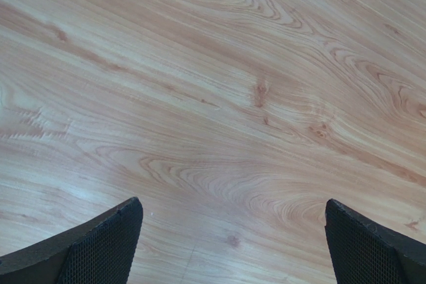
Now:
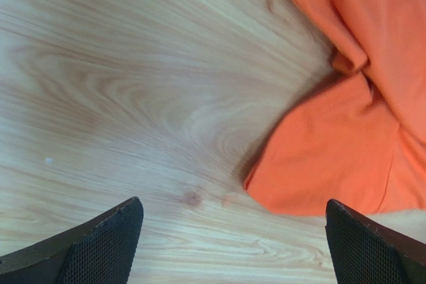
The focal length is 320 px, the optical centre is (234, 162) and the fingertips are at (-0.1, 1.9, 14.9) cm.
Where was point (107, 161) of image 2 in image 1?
[181, 214]
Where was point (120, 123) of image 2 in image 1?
[188, 193]
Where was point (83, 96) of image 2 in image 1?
[169, 178]
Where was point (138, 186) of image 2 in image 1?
[198, 230]
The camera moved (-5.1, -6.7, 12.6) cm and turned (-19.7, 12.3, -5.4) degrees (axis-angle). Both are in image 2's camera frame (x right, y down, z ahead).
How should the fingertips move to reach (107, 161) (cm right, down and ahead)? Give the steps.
Same point in image 1: (181, 214)
Lens distortion: small
With the camera's turn undone = (181, 214) rotated by (19.7, -12.3, 5.4) degrees = (106, 93)
Parallax in y = 93 - 161 = -68 px
Pixels from centre = 93 - 162 = -69 px
Depth = (focal length × move down - pixels from centre × move ahead) / parallax = (320 × (-6.7) - (-69) × 12.6) / (-68) = (-2144 - (-869.4)) / (-68) = -1274.6 / (-68) = 18.7 cm
Right of the camera = (x - centre x) × depth / focal length = (107 - 234) × 18.7 / 320 = -7.4 cm
Down from the camera = (y - centre y) × depth / focal length = (161 - 162) × 18.7 / 320 = -0.1 cm
Offset = (right, down, depth) - fingertips = (-7.4, -0.1, 18.7) - (-0.1, 1.9, 14.9) = (-7.3, -2.0, 3.8) cm
Between the fingers? no
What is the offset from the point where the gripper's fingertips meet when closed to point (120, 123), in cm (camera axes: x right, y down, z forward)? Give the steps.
Same point in image 1: (188, 193)
Lens distortion: small
With the camera's turn undone = (188, 193) rotated by (19.7, -12.3, 5.4) degrees = (114, 71)
Parallax in y = 71 - 123 = -52 px
Pixels from centre = 71 - 162 = -91 px
Depth = (focal length × move down - pixels from centre × move ahead) / parallax = (320 × (-6.7) - (-91) × 12.6) / (-52) = (-2144 - (-1146.6)) / (-52) = -997.4 / (-52) = 19.2 cm
Right of the camera = (x - centre x) × depth / focal length = (120 - 234) × 19.2 / 320 = -6.8 cm
Down from the camera = (y - centre y) × depth / focal length = (123 - 162) × 19.2 / 320 = -2.3 cm
Offset = (right, down, depth) - fingertips = (-6.8, -2.3, 19.2) - (-0.1, 1.9, 14.9) = (-6.7, -4.2, 4.3) cm
Between the fingers? no
